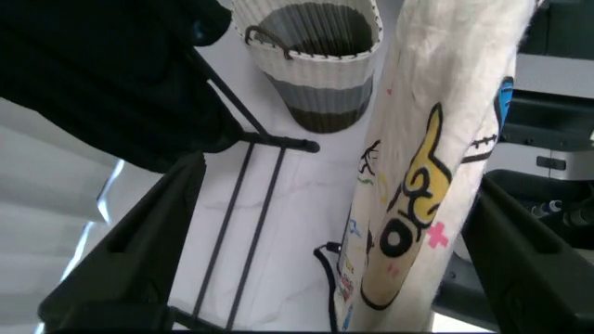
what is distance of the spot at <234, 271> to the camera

roughly 1089mm

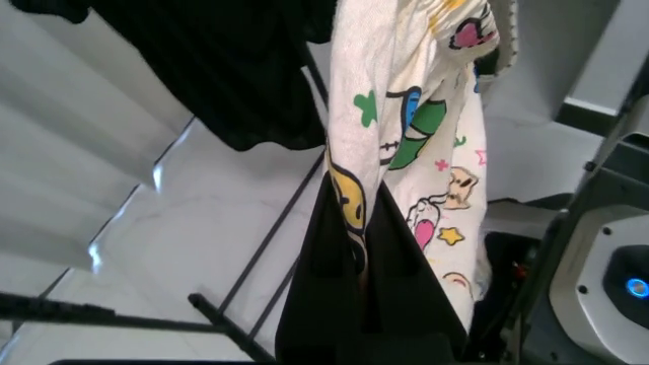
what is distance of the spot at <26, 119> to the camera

roughly 1019mm

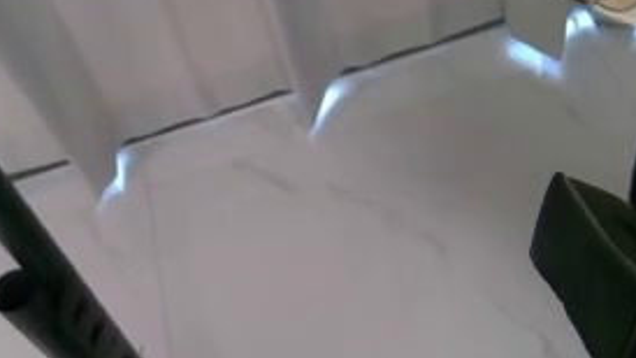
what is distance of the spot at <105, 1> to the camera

roughly 1153mm

